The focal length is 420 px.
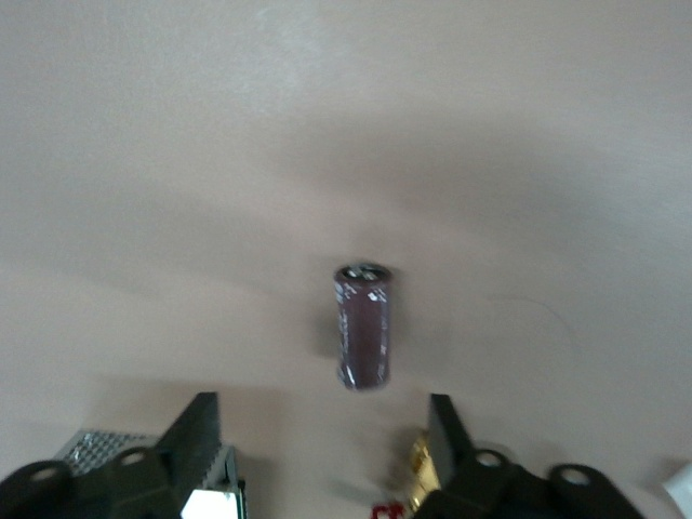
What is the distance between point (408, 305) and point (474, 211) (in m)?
0.062

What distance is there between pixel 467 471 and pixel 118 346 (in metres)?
0.228

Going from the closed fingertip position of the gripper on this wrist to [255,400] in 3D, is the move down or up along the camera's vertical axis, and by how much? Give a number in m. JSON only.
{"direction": "down", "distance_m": 0.023}

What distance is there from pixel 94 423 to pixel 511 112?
12.34 inches

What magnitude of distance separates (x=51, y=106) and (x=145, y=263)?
0.297 feet

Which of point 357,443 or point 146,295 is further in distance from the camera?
point 357,443

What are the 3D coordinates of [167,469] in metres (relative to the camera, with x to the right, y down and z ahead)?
(-0.050, 0.056, 0.113)

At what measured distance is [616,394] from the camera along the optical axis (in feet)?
0.789

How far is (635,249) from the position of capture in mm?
212

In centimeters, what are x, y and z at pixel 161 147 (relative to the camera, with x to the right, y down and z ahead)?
(-9.6, -6.0, 21.3)

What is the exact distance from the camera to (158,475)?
10.1 centimetres

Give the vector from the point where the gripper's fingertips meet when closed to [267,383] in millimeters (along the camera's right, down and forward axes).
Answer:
(-40, 11, 92)

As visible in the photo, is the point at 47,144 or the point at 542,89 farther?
the point at 47,144

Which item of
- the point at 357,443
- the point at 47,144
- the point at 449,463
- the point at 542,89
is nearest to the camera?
the point at 449,463

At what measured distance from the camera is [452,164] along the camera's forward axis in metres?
0.205

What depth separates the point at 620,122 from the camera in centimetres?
19.3

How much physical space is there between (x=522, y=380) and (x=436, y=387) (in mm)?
50

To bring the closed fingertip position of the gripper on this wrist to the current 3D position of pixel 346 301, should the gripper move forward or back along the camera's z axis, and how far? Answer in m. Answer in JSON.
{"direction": "forward", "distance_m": 0.044}

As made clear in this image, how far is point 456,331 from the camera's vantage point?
235 mm

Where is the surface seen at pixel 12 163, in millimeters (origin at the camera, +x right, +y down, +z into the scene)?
(-180, -54, 222)

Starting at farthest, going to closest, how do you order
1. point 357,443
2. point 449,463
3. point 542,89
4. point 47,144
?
point 357,443 > point 47,144 > point 542,89 > point 449,463

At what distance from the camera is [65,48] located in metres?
0.201

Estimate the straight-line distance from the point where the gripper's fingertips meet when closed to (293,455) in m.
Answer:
0.129

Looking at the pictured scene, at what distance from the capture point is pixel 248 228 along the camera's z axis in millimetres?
224

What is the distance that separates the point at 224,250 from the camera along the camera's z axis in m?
0.229

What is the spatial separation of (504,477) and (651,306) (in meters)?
0.174

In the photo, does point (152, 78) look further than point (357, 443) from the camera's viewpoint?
No
